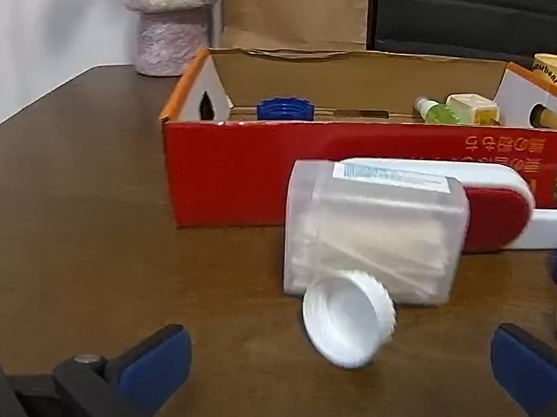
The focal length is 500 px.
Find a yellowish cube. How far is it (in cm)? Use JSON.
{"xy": [472, 109], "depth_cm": 47.2}
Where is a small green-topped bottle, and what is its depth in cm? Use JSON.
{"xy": [435, 110], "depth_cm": 46.2}
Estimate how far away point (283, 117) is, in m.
0.445
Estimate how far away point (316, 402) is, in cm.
19.3
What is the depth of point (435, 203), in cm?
22.7
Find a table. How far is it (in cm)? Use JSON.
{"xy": [13, 269], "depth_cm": 24.6}
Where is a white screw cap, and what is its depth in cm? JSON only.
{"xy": [349, 319], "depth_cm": 21.0}
